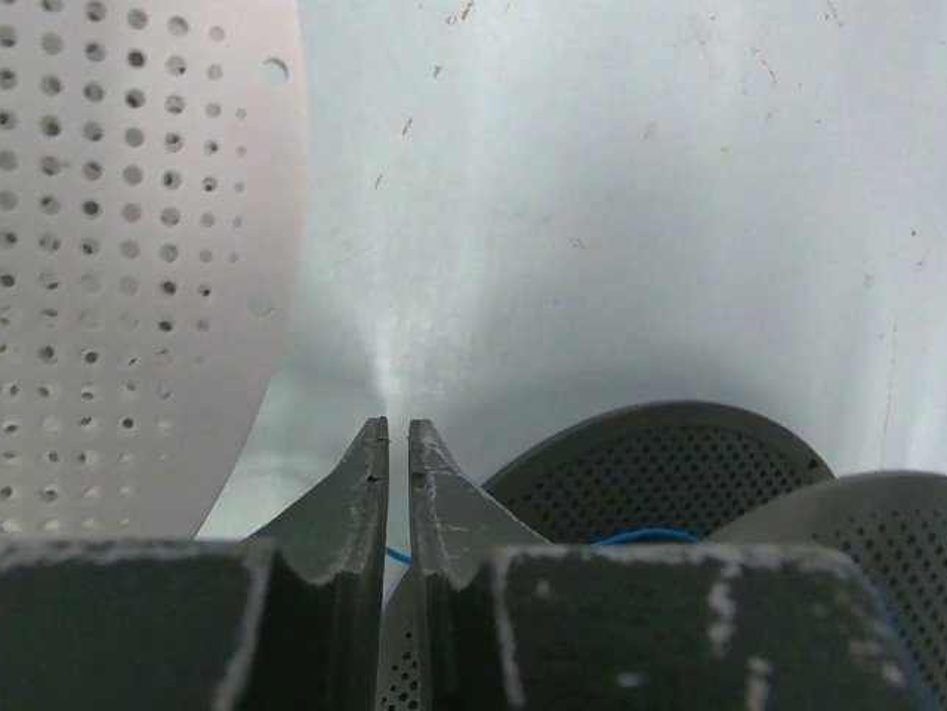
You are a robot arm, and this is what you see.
Question: If the rule is 'grab the white perforated spool near (42, 191) unless it is farther from the camera than the grey spool near (929, 529)', should the white perforated spool near (42, 191) be grabbed?
Answer: Yes

Question: Were the wrist camera rolled upside down about its lens axis, would the grey spool near (929, 529) show up to the left or right of the white perforated spool near (42, 191)?
Answer: Left

Question: To line up the gripper with the grey spool near (929, 529), which way, left or right, should the gripper be moved in the camera's view?
Answer: Right

